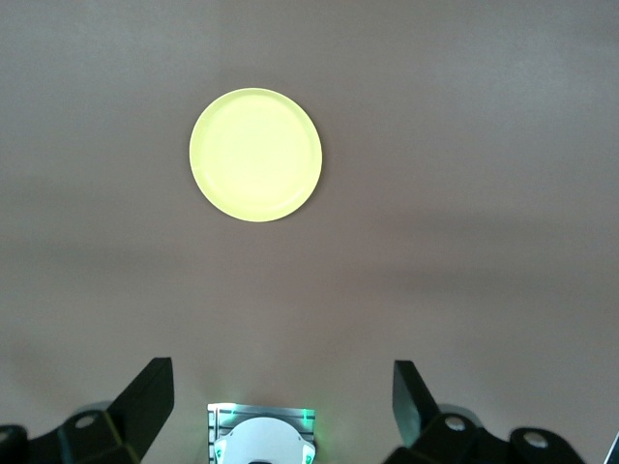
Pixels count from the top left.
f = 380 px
The picture puts the yellow plate @ column 254, row 156 at a depth of 21.1 inches.
The sideways correction needed to align the end effector with the yellow plate @ column 254, row 156 is 2.6 inches to the left.
Pointing the TCP at the yellow plate @ column 254, row 156 means moving it in the image up.
